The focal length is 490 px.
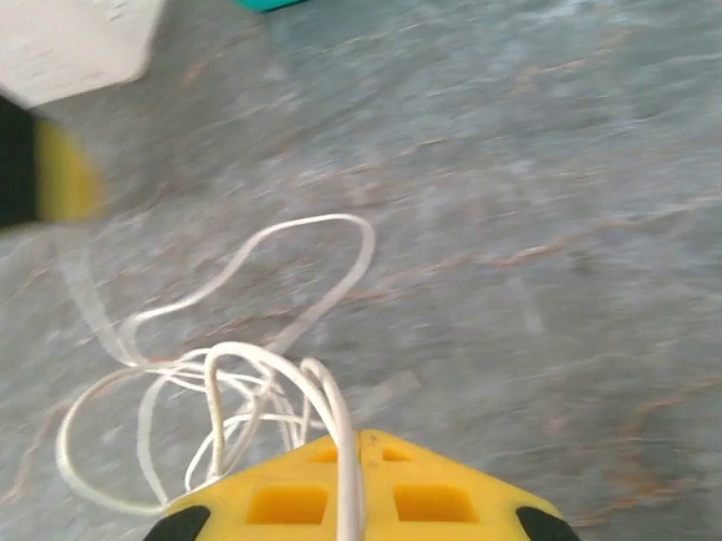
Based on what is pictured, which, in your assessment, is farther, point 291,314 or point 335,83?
point 335,83

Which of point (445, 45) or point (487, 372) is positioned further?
point (445, 45)

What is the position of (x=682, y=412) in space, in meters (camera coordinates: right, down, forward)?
(0.084, 0.037, 0.125)

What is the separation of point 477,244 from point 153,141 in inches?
7.99

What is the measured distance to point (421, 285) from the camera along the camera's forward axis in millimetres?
171

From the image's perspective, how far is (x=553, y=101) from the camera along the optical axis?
0.170 metres

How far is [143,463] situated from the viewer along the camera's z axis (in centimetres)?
20.3

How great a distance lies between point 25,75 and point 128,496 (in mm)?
256

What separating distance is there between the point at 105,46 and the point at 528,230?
0.256 m

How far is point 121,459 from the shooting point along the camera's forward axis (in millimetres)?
210

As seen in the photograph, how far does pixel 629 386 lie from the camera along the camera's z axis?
5.21 inches

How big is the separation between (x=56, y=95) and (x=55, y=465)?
9.35 inches

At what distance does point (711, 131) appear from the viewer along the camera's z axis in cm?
14.4

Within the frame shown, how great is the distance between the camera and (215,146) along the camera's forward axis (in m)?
0.249

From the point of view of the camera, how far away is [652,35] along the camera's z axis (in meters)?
0.161

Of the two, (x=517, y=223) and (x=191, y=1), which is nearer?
(x=517, y=223)

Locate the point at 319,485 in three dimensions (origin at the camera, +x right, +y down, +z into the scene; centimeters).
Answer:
(-0.6, 3.1, 7.1)
